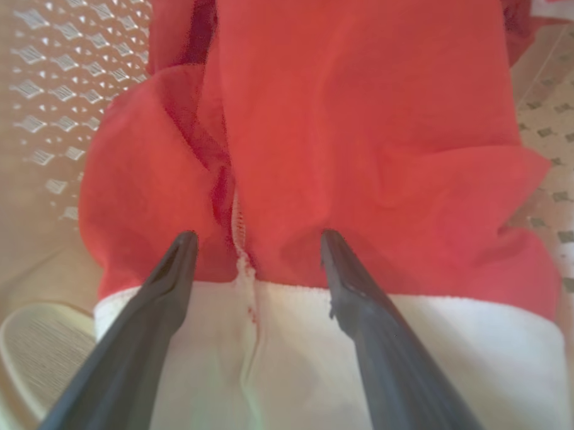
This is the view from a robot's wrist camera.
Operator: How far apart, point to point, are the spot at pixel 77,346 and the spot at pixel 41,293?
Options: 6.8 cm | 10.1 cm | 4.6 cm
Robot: 6.8 cm
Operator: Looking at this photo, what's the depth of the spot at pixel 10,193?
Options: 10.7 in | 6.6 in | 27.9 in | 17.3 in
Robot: 10.7 in
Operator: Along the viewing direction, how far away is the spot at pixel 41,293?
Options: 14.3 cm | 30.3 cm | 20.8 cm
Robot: 30.3 cm
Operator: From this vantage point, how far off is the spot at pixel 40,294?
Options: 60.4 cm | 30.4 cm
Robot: 30.4 cm
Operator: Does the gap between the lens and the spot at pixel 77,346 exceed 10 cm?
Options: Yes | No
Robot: Yes
